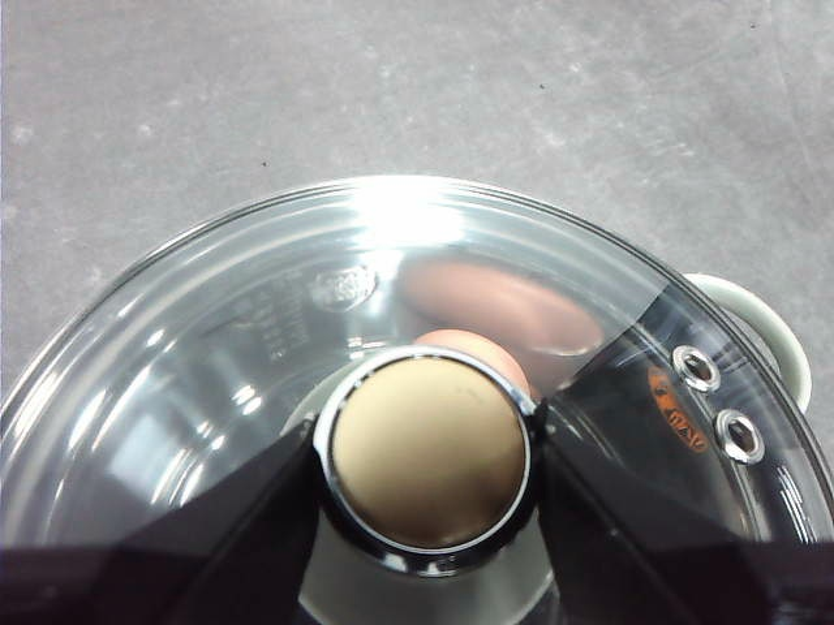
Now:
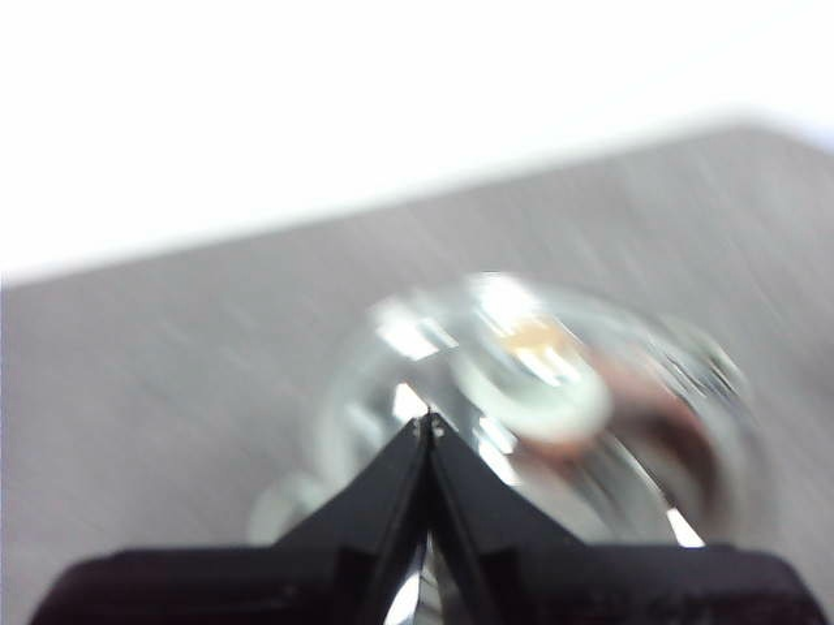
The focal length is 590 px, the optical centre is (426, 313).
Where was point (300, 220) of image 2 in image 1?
out of view
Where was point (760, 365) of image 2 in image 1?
[778, 256]
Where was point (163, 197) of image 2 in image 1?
out of view
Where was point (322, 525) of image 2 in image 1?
on the gripper
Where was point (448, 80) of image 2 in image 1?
out of view
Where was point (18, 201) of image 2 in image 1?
out of view
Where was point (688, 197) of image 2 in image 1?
out of view
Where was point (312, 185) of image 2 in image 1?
out of view
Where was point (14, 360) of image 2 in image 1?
out of view
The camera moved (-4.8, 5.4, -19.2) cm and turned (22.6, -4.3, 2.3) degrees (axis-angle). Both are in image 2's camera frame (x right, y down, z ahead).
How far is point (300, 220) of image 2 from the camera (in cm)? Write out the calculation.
In image 1: out of view, so can't triangulate
Depth ≈ 81.1 cm
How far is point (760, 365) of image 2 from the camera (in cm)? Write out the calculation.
In image 1: (778, 256)
Lens distortion: small
With the camera's turn undone = (778, 256) rotated by (-22.6, 4.3, -2.3) degrees = (858, 481)
Parallax in y = 481 − 365 = 116 px
Pixels from centre = 481 − 313 = 168 px
Depth = (focal length × move down − pixels from centre × move ahead) ÷ parallax = (590 × 5.4 − 168 × (-19.2)) ÷ 116 = (3186 − (-3225.6)) ÷ 116 = 6411.6 ÷ 116 = 55.3 cm
